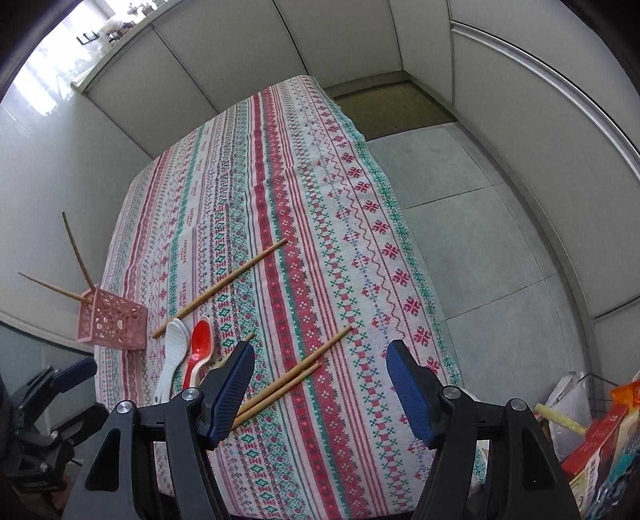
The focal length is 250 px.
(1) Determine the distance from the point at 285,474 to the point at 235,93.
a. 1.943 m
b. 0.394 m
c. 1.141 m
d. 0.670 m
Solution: c.
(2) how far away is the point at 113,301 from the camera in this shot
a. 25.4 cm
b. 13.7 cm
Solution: a.
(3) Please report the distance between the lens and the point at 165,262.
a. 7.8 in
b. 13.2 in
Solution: b.
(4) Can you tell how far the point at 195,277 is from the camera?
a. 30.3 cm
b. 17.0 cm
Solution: a.
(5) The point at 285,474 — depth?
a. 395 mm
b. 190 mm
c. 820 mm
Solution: b.
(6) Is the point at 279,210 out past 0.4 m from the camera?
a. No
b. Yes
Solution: a.
